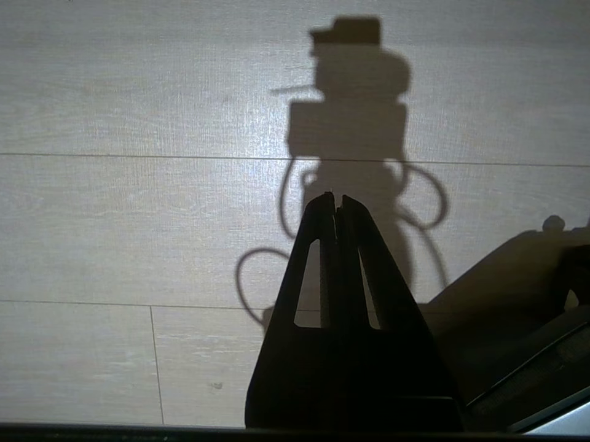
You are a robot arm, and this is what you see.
real distance the surface at (77, 350) to the surface at (139, 420): 137 mm
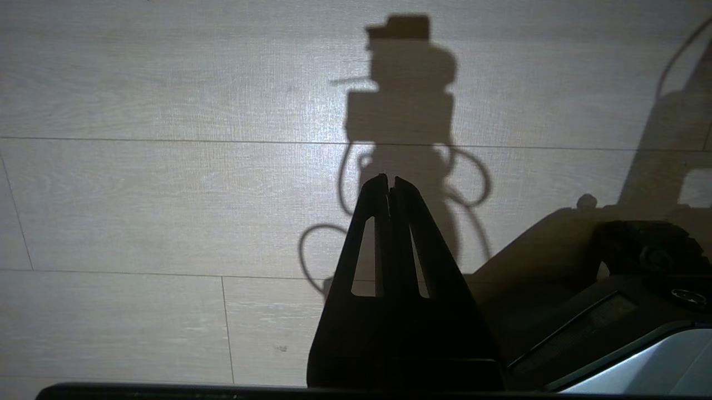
real distance the surface at (604, 130) to the surface at (216, 227): 525 mm
